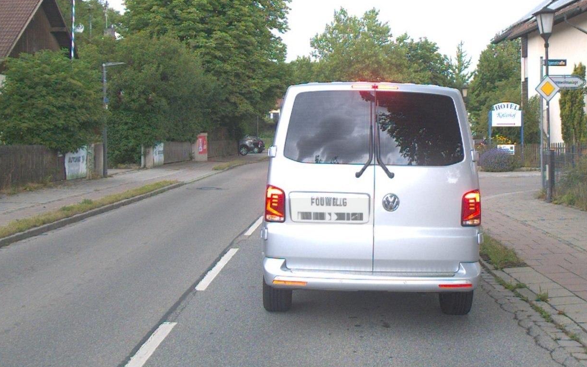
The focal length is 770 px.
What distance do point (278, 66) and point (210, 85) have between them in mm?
5963

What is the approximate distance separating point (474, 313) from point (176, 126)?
3430 cm

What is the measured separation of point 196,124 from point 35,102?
74.4 feet

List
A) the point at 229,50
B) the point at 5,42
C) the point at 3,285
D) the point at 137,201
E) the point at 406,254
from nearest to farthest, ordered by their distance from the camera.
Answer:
the point at 406,254
the point at 3,285
the point at 137,201
the point at 5,42
the point at 229,50

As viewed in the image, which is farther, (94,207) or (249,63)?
(249,63)

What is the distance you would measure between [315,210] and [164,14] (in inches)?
1628

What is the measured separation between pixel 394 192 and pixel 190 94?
33.7 metres

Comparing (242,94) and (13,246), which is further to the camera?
(242,94)

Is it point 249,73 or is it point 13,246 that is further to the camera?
point 249,73

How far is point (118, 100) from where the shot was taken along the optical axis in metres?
33.7

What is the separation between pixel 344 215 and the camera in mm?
6107

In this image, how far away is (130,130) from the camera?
1337 inches

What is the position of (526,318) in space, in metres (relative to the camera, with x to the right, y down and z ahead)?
(2.05, 1.13, 6.77)

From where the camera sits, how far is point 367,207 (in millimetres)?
6049

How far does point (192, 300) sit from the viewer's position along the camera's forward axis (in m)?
7.43

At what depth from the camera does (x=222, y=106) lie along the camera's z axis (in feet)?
152

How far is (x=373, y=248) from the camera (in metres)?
6.04

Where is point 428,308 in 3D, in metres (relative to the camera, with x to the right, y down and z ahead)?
(1.21, 1.06, 6.93)

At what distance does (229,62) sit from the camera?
150 feet

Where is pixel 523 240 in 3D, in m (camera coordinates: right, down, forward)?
(3.28, 0.78, 10.93)

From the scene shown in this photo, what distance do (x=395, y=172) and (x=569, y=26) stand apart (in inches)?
1373

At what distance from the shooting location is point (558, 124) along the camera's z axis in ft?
131

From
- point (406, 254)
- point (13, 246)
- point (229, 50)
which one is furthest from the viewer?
point (229, 50)
